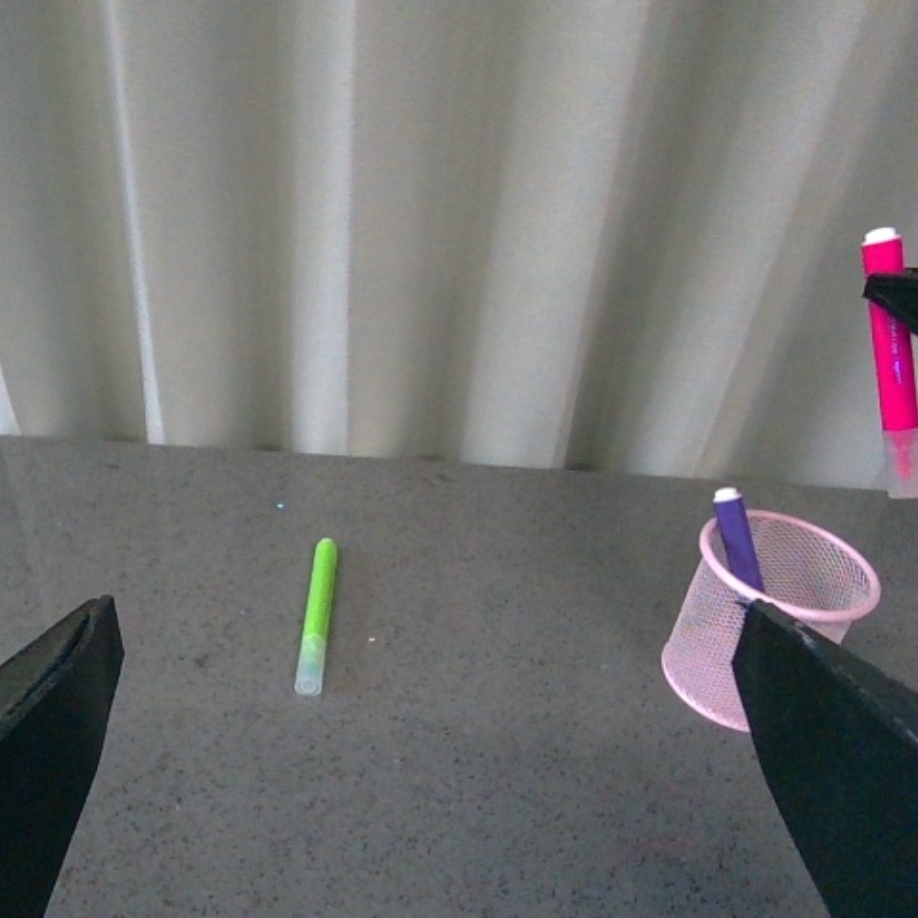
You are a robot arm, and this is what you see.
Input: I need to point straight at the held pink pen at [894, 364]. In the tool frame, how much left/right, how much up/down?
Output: 207mm to the right and 44mm down.
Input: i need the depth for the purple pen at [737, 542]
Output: 427mm.
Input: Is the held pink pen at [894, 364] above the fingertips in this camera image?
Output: Yes.
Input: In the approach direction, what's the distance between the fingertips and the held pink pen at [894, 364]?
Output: 204mm.
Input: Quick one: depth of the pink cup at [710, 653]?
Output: 427mm.
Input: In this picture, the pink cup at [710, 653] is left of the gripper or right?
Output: Right.
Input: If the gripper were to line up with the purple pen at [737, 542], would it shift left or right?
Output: Right.
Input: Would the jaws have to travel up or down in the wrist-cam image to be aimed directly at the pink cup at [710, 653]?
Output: Down.
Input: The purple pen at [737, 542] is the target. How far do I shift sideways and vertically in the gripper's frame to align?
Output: 209mm to the right and 179mm down.
